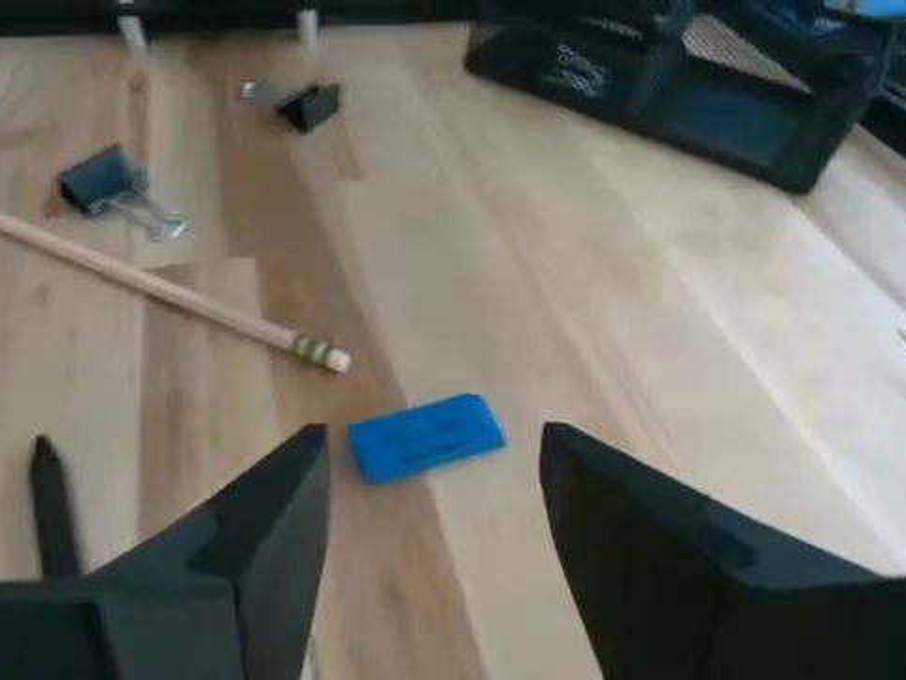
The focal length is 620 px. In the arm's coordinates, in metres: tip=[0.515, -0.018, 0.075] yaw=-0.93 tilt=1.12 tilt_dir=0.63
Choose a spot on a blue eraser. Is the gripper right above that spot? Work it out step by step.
Blue eraser: at (410, 441)
Going straight down, the gripper lands at: (420, 609)
Offset right in the picture ~ -0.001 m
Offset up in the picture ~ 0.048 m
Picture right, in the arm's axes = (cos(yaw), sin(yaw)) = (cos(-0.93), sin(-0.93)) = (0.598, -0.802)
Picture up, in the arm's axes = (-sin(yaw), cos(yaw)) = (0.802, 0.598)
Move = offset right * picture right + offset up * picture up = -0.001 * (0.598, -0.802) + 0.048 * (0.802, 0.598) = (0.038, 0.030) m
Target = tip + move = (0.515, -0.018) + (0.038, 0.030) = (0.553, 0.012) m
Distance to move = sqrt(0.038**2 + 0.030**2) = 0.048 m
Lined up (within 0.02 m)? 0.048 >= 0.02, so no
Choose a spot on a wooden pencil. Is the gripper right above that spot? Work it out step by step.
Wooden pencil: at (306, 346)
Going straight down, the gripper lands at: (420, 609)
Offset right in the picture ~ -0.037 m
Offset up in the picture ~ 0.085 m
Picture right, in the arm's axes = (cos(yaw), sin(yaw)) = (cos(-0.93), sin(-0.93)) = (0.598, -0.802)
Picture up, in the arm's axes = (-sin(yaw), cos(yaw)) = (0.802, 0.598)
Move = offset right * picture right + offset up * picture up = -0.037 * (0.598, -0.802) + 0.085 * (0.802, 0.598) = (0.046, 0.081) m
Target = tip + move = (0.515, -0.018) + (0.046, 0.081) = (0.561, 0.063) m
Distance to move = sqrt(0.046**2 + 0.081**2) = 0.093 m
Lined up (within 0.02 m)? 0.093 >= 0.02, so no
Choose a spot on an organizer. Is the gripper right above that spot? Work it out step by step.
Organizer: at (742, 82)
Going straight down, the gripper lands at: (420, 609)
Offset right in the picture ~ 0.203 m
Offset up in the picture ~ 0.301 m
Picture right, in the arm's axes = (cos(yaw), sin(yaw)) = (cos(-0.93), sin(-0.93)) = (0.598, -0.802)
Picture up, in the arm's axes = (-sin(yaw), cos(yaw)) = (0.802, 0.598)
Move = offset right * picture right + offset up * picture up = 0.203 * (0.598, -0.802) + 0.301 * (0.802, 0.598) = (0.363, 0.017) m
Target = tip + move = (0.515, -0.018) + (0.363, 0.017) = (0.878, -0.001) m
Distance to move = sqrt(0.363**2 + 0.017**2) = 0.363 m
Lined up (within 0.02 m)? 0.363 >= 0.02, so no
